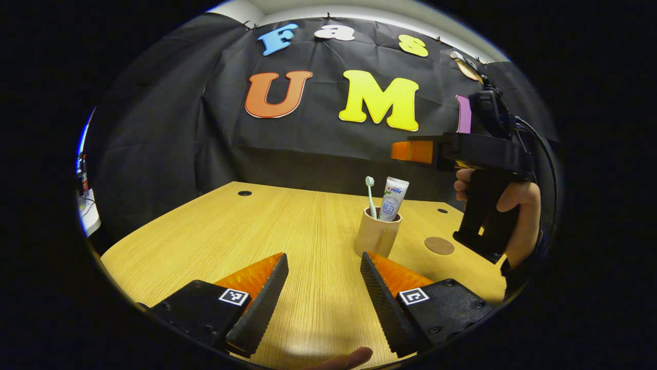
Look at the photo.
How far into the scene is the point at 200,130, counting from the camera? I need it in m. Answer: Approximately 0.527 meters
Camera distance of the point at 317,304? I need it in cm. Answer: Approximately 15.8 centimeters
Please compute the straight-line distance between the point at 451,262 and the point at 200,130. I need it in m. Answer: Approximately 0.999 meters
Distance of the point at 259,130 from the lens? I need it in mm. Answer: Approximately 583 millimeters
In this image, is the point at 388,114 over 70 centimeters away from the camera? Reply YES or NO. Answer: NO
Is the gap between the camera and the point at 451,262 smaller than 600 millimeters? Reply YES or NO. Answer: YES
